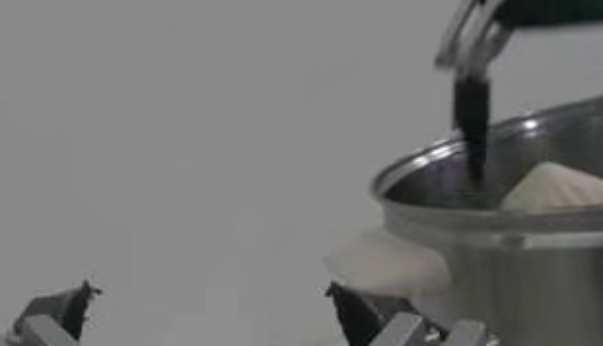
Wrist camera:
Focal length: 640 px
Camera distance of the spot at (x=121, y=166), in cm? Digits only.
Answer: 68.1
Estimate how far from the lens the spot at (x=224, y=218) is. I need it in cm. Digits only.
Answer: 71.0
Would you say the spot at (x=63, y=158) lies more than 200 centimeters from where the camera is?
Answer: nope
What's the distance from my viewpoint to the spot at (x=174, y=207), in cm? Digits only.
Answer: 69.7
Estimate how far from the lens the spot at (x=405, y=133) is. I need it in cm. Digits only.
Answer: 74.3
How far is the spot at (x=586, y=16) from where the picture was taken, in cm? Digits only.
Answer: 34.2
